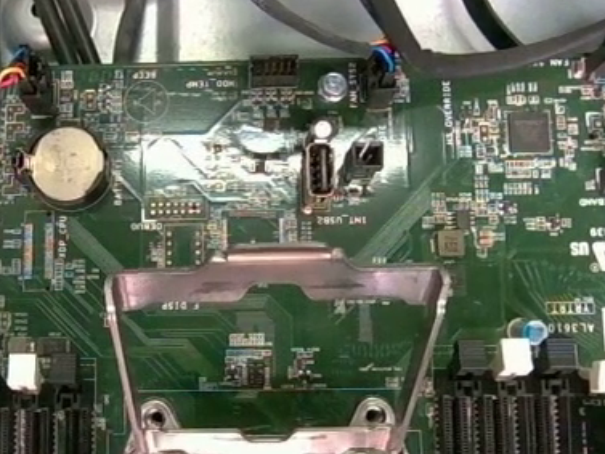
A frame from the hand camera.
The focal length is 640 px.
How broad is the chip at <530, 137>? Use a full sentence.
Edge to edge, the chip at <530, 137> spans 1.2 cm.

